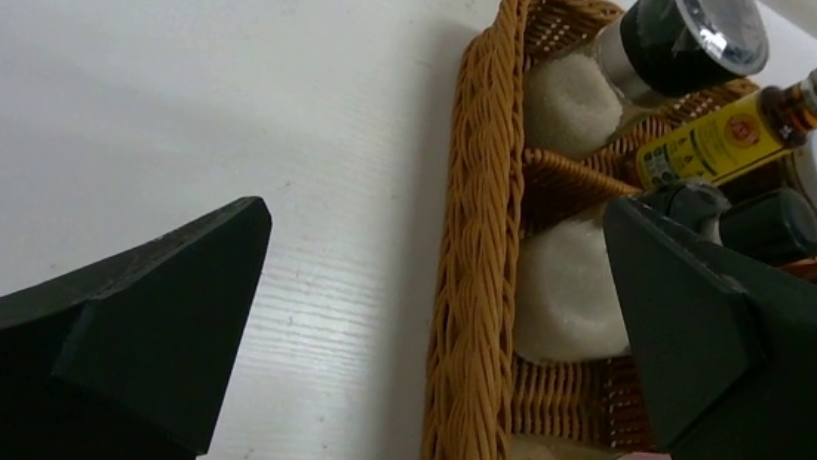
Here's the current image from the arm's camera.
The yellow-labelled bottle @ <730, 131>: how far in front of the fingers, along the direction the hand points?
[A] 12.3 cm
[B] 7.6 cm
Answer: A
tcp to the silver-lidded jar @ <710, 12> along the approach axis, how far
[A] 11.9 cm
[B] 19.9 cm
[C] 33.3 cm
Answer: A
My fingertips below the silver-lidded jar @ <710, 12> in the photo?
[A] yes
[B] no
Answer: A
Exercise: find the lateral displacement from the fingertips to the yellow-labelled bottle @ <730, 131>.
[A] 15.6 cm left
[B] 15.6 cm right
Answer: B
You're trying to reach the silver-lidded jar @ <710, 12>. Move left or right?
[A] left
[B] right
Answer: B
